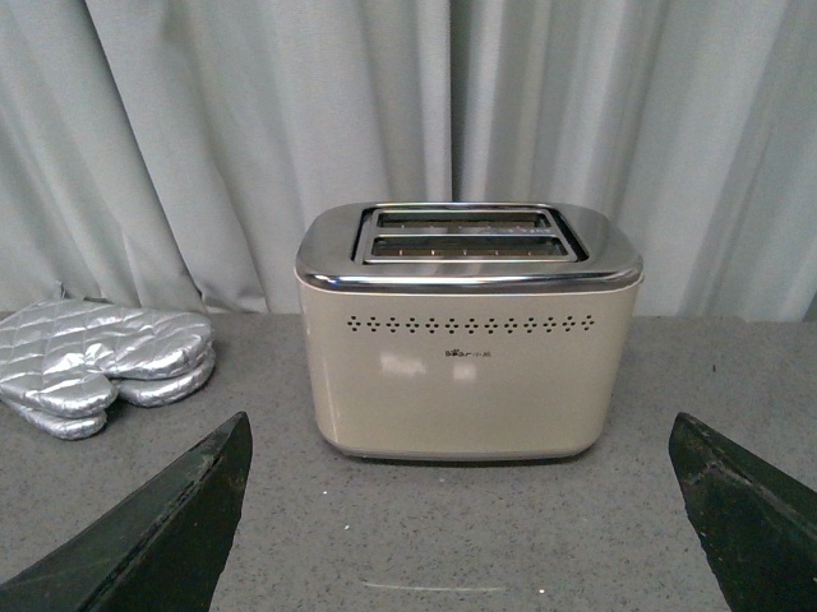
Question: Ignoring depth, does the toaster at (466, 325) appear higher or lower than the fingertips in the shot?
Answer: In the shot, the toaster at (466, 325) appears higher than the fingertips.

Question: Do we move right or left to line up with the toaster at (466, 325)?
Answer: Going by the photo, right.

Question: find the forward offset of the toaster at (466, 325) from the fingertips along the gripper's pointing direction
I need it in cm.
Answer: 22.4 centimetres.

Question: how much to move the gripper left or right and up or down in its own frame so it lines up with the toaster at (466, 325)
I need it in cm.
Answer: Shift 3.1 centimetres right and 11.5 centimetres down.

